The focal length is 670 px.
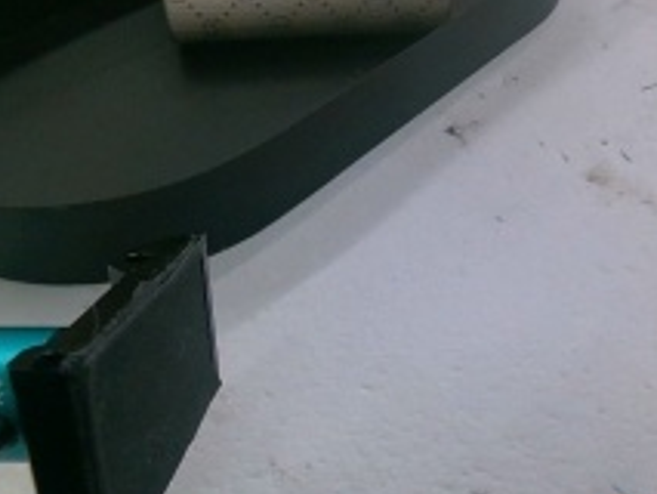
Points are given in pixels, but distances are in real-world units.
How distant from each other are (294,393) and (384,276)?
4.4 cm

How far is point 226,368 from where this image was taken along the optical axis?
17.1 cm

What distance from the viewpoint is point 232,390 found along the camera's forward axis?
0.548 ft

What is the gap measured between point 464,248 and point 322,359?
56 mm

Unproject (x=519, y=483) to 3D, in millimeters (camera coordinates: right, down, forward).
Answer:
(43, 53, 145)

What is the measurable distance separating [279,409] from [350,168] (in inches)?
3.59

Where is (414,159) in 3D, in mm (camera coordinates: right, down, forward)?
(30, -30, 225)

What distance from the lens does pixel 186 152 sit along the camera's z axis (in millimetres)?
229

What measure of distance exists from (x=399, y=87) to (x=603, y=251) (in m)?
0.085

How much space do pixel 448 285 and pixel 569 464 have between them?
0.193 ft

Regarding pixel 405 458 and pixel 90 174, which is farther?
pixel 90 174

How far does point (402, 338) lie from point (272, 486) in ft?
0.164

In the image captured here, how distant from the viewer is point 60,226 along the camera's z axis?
176 millimetres

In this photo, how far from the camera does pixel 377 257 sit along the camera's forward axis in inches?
7.67

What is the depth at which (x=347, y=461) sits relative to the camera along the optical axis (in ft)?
0.497

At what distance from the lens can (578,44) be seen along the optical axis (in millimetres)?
273

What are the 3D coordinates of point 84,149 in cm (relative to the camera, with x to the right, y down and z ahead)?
(-8.0, -3.2, 23.2)

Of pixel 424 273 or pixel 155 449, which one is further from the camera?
pixel 424 273

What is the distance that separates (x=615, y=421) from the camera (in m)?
0.153

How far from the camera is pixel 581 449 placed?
14.9 cm

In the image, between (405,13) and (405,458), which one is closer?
(405,458)

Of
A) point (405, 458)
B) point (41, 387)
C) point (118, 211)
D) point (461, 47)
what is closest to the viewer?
point (41, 387)

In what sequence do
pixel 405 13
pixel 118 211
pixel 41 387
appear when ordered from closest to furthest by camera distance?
pixel 41 387 < pixel 118 211 < pixel 405 13
